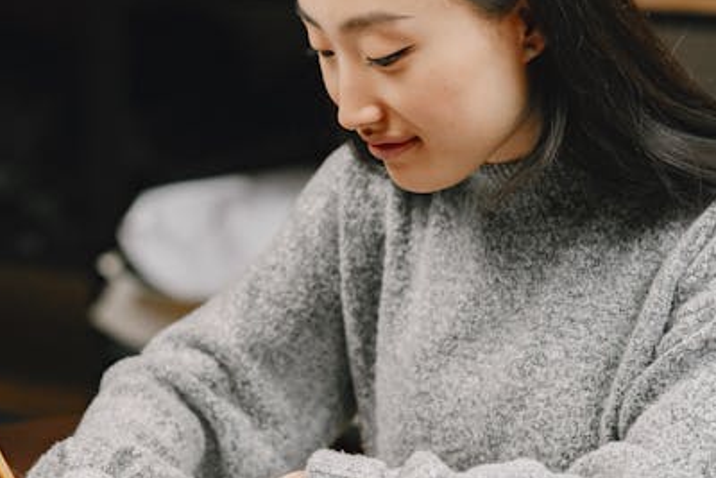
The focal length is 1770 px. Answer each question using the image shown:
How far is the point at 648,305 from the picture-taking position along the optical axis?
1328 mm

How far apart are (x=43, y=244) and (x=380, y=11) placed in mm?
2001

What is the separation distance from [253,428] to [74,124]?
192cm

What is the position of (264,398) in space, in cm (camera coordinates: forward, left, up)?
(150, 8, -14)

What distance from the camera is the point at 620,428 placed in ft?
4.34

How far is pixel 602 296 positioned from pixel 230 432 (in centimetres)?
33

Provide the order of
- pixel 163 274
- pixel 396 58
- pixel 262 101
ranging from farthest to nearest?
pixel 262 101, pixel 163 274, pixel 396 58

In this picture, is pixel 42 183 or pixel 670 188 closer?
pixel 670 188

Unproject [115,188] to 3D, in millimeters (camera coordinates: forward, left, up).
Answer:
(3007, 414, 86)

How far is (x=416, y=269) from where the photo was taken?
1.50 metres

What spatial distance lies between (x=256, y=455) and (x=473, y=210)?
10.7 inches

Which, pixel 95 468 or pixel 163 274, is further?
pixel 163 274

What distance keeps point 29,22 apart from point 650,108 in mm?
2393

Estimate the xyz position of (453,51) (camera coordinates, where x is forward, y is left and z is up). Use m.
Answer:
(1.25, -0.07, 0.13)

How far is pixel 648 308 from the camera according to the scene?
1.33 metres

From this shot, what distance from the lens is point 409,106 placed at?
126 centimetres

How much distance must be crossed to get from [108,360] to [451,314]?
53.8 inches

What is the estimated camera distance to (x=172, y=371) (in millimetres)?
1459

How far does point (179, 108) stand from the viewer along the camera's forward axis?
3.19 metres

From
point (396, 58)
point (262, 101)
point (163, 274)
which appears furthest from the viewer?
point (262, 101)

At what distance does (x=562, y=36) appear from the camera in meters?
1.28

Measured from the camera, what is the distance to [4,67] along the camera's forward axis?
350cm

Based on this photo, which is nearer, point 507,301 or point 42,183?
point 507,301
